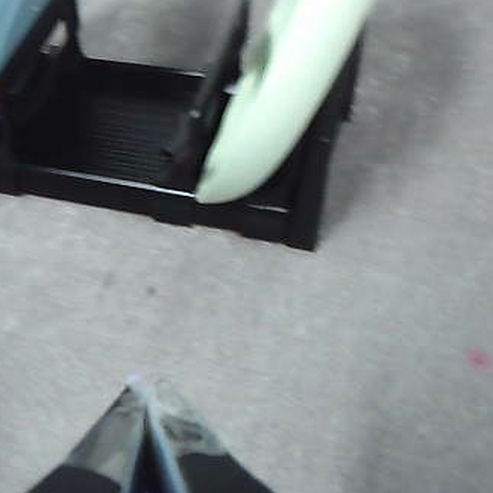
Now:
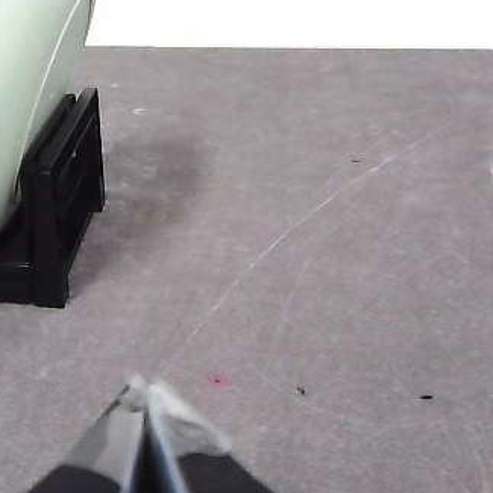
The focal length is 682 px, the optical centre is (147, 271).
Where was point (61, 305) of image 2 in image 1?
[312, 248]
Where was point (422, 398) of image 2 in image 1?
out of view
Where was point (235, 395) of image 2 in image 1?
out of view
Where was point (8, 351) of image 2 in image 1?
[265, 299]
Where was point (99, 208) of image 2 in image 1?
[347, 118]
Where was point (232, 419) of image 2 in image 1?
[492, 408]
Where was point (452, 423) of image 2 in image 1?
out of view
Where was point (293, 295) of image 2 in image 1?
out of view
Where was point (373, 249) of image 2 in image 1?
out of view
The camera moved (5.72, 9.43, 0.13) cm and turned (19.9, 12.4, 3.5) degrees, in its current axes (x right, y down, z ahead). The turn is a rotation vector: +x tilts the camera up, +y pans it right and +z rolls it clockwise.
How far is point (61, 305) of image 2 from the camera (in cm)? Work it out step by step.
In image 1: (312, 248)
Lens distortion: small
With the camera's turn undone = (312, 248) rotated by (-19.9, -12.4, -3.5) degrees = (170, 484)
Disparity in y = 484 - 305 = 179 px
Pixels from centre = 484 - 271 = 213 px
Depth = (focal length * move down - pixels from centre * move ahead) / disparity = (682 * 9.43 - 213 * 0.13) / 179 = (6431.26 - 27.69) / 179 = 6403.57 / 179 = 35.8 cm
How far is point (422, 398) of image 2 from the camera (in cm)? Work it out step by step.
In image 1: out of view, so can't triangulate
Depth by eye ~ 29.7 cm
